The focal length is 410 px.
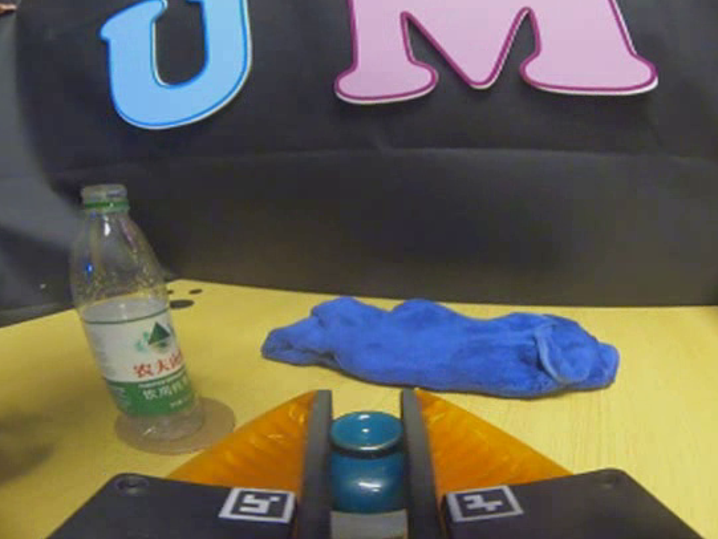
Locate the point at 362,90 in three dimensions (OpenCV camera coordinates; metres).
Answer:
(0.004, -0.233, 0.421)

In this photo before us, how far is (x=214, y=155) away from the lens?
20.75 inches

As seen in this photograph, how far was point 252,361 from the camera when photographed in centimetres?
38.2

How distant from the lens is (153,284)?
219 millimetres

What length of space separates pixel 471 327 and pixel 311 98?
355 mm

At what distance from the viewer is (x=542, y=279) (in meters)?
0.46

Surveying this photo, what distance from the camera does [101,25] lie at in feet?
1.57

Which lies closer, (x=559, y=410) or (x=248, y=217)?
(x=559, y=410)

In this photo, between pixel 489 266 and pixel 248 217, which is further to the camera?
pixel 248 217

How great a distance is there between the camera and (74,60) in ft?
1.61

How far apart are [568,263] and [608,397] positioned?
0.22 metres

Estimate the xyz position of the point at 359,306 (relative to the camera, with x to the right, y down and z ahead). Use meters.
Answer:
(0.000, 0.048, 0.465)

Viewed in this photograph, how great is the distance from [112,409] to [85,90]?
2.131 ft

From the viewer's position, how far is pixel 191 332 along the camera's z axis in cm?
45.9

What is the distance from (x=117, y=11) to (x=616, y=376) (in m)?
0.95

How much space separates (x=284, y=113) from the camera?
0.47 metres

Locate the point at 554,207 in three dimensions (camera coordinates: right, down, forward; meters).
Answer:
(0.222, -0.079, 0.414)

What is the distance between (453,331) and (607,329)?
0.18m

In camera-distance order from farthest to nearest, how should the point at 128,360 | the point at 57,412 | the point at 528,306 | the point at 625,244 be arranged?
1. the point at 528,306
2. the point at 625,244
3. the point at 57,412
4. the point at 128,360

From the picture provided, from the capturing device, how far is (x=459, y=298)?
0.51 m

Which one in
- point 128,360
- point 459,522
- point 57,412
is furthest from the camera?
point 57,412

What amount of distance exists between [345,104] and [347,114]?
0.01 metres

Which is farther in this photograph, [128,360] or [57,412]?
[57,412]
